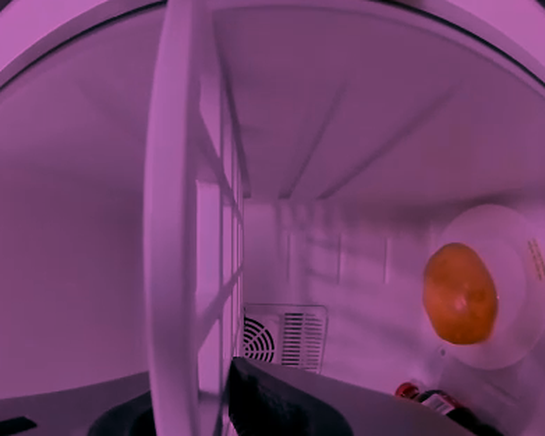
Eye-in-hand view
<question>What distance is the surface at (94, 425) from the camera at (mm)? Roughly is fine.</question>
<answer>26 millimeters</answer>
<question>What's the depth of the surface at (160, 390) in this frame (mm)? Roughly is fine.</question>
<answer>35 millimeters</answer>
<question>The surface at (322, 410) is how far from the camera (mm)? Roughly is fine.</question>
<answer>52 millimeters</answer>
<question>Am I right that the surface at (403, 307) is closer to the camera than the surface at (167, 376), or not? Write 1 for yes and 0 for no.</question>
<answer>0</answer>
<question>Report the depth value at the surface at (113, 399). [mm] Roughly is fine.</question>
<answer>40 millimeters</answer>
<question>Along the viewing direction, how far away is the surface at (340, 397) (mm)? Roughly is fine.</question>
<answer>59 millimeters</answer>
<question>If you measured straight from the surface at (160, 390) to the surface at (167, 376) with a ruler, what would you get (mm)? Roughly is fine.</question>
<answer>5 millimeters</answer>
